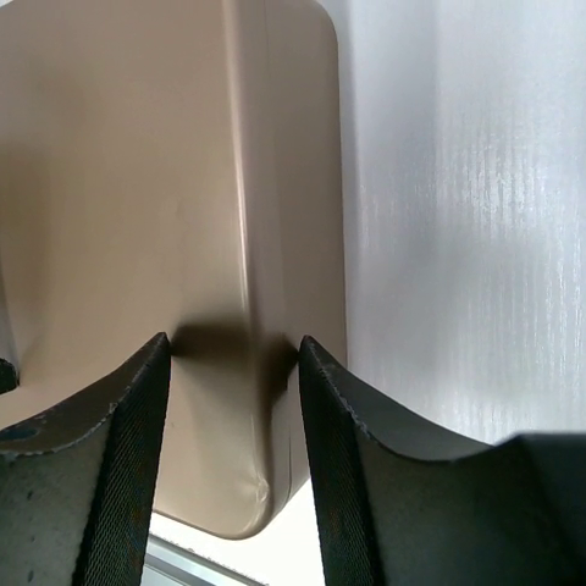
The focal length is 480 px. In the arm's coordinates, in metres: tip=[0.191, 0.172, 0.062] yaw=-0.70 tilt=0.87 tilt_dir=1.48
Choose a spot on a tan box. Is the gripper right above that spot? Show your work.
Tan box: pixel (128, 158)
Spot straight below the gripper: (234, 350)
Error right in the image ≈ -0.028 m
Error up in the image ≈ 0.058 m
Image right, in the arm's axes = (cos(yaw), sin(yaw)) = (cos(-0.70), sin(-0.70)) = (0.765, -0.644)
Image up, in the arm's axes = (-sin(yaw), cos(yaw)) = (0.644, 0.765)
Move = error right × image right + error up × image up = -0.028 × (0.765, -0.644) + 0.058 × (0.644, 0.765) = (0.016, 0.062) m
New position = tip + move = (0.191, 0.172) + (0.016, 0.062) = (0.207, 0.234) m
Length of the move = √(0.016² + 0.062²) = 0.064 m
Lined up (within 0.02 m)? 0.064 ≥ 0.02, so no
